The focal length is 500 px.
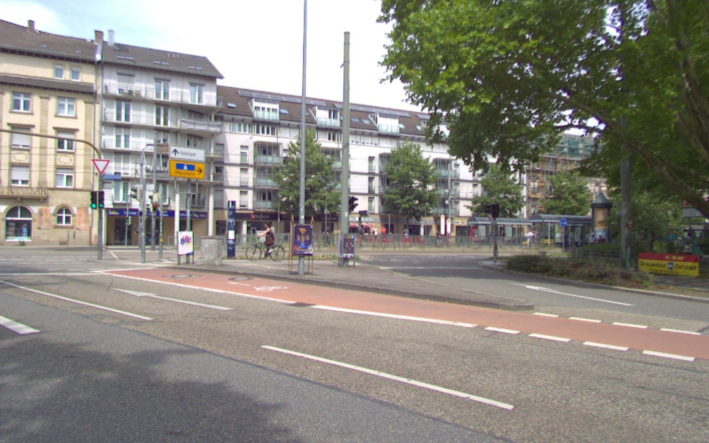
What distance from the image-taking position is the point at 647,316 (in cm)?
975

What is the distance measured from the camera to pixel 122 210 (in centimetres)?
5388

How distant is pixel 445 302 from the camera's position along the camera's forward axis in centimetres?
1082

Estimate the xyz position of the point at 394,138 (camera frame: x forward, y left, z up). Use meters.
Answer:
(71.75, -5.65, 11.54)

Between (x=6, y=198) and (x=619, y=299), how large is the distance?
51180 mm

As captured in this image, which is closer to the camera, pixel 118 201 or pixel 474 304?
pixel 474 304

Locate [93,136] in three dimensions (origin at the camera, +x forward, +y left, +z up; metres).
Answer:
(48.98, 26.79, 8.52)

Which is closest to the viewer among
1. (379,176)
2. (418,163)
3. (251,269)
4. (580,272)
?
(251,269)

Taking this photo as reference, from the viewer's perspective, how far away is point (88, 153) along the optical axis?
4884 cm

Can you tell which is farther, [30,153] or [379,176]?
[379,176]

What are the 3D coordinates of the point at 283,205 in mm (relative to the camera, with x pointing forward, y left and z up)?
(58274, 8452, 1781)

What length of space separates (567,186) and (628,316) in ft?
248

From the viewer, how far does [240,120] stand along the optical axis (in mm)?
60377

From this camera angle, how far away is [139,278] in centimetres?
1521

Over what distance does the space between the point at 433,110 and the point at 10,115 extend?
4640 cm

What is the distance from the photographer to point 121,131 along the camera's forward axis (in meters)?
50.5

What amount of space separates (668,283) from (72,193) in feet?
162

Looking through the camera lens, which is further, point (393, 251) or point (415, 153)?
point (415, 153)

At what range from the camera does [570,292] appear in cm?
1390

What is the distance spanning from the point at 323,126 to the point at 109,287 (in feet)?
183

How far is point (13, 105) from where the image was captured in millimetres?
45951

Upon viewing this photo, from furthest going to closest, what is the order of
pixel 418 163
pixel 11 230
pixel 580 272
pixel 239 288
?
pixel 418 163 > pixel 11 230 > pixel 580 272 > pixel 239 288

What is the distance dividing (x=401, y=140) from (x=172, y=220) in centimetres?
3406
